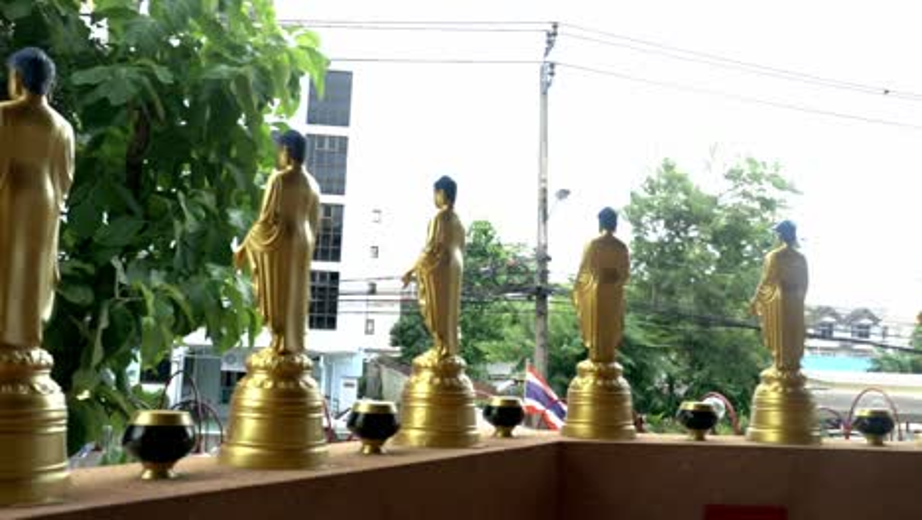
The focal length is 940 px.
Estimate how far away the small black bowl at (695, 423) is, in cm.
269.7
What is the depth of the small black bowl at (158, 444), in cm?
146.5
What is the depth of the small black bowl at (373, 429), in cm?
196.2
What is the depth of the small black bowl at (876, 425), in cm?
275.4
